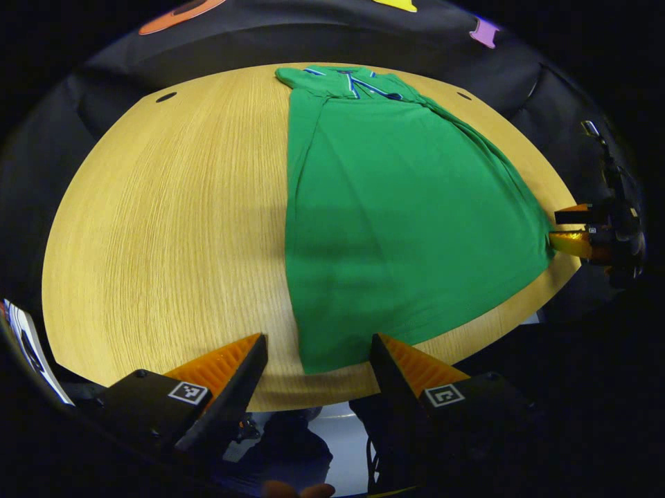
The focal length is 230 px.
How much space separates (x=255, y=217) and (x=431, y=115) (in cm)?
31.0

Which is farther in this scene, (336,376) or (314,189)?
(314,189)

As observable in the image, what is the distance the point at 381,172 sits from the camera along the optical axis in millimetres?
185

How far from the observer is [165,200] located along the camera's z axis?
153mm

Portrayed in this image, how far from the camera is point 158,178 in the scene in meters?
0.162

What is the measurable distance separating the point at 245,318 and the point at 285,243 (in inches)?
2.49

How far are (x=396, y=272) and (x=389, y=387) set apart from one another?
0.087 metres

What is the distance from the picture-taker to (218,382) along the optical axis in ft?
0.244

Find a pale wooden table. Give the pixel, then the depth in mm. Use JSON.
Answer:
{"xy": [161, 229], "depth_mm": 142}

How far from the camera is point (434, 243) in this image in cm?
16.1

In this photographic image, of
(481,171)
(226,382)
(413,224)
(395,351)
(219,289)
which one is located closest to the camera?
(226,382)

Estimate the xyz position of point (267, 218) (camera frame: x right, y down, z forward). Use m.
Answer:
(-0.048, -0.025, 0.157)

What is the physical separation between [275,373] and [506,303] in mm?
198

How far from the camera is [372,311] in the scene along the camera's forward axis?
0.138 metres

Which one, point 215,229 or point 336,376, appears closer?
point 336,376

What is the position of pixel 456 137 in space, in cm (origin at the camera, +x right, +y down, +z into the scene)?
(17.5, -17.8, 23.7)

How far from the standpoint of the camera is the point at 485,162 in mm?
219

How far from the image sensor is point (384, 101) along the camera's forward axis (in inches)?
9.85
